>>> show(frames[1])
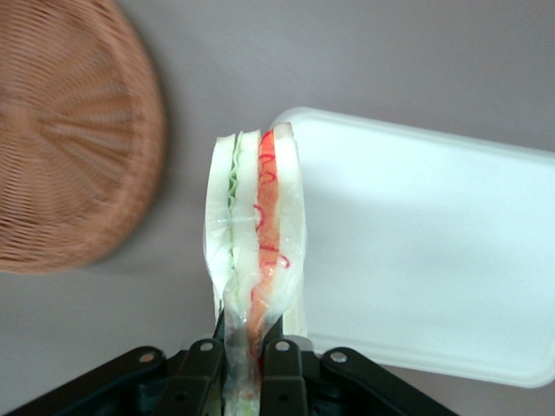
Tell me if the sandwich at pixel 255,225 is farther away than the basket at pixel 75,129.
no
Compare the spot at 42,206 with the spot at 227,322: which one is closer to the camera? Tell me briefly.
The spot at 227,322 is in front.
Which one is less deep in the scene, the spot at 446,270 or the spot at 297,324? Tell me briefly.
The closer one is the spot at 297,324.
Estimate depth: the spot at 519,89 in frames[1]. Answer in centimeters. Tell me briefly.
32.0 cm.
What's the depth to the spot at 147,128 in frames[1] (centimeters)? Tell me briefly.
The spot at 147,128 in frames[1] sits about 28.1 cm away.
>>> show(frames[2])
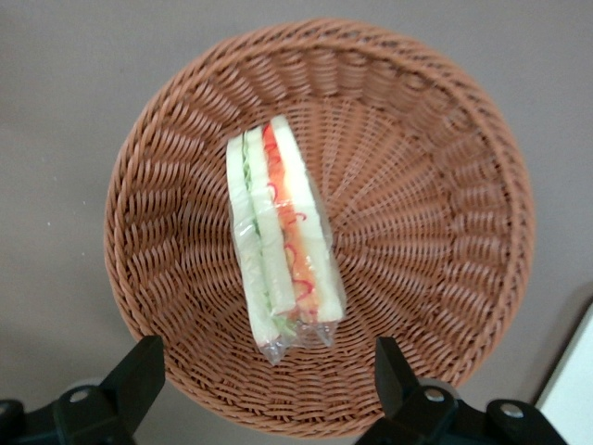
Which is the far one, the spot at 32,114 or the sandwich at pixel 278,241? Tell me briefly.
I think the spot at 32,114.
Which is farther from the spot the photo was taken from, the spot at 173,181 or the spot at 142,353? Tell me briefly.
The spot at 173,181 is further away.
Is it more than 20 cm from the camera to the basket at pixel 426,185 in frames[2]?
yes
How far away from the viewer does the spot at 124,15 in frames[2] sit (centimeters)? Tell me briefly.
It's 26.8 cm away.
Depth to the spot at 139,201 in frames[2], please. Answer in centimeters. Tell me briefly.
24.9 cm or so.
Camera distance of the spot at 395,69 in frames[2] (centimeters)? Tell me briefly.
Its depth is about 22.8 cm.
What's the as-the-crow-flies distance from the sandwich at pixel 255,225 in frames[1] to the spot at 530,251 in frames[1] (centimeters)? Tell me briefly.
Just about 35.3 cm.
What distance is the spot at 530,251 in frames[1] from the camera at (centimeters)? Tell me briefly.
35.8 cm or so.
